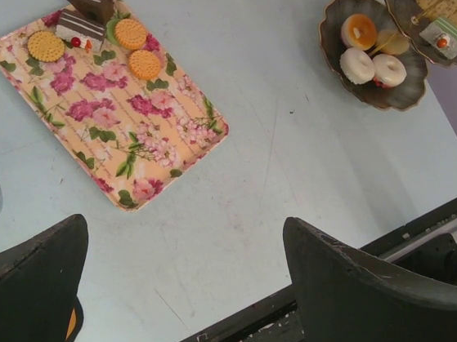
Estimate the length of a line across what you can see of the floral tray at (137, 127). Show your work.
Actual size ≈ 29.5 cm
Opposite edges: (45, 16), (180, 174)
Size in pixels = √((180 − 45)² + (174 − 16)²) = 208 px
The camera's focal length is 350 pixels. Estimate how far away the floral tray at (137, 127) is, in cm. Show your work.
Distance from the camera = focal length × actual size / size in pixels = 350 × 29.5 / 208 = 49.6 cm
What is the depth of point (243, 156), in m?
0.549
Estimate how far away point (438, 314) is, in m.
0.056
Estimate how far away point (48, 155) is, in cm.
46.0
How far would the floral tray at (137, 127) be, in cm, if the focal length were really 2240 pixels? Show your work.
Distance from the camera = focal length × actual size / size in pixels = 2240 × 29.5 / 208 = 317.7 cm
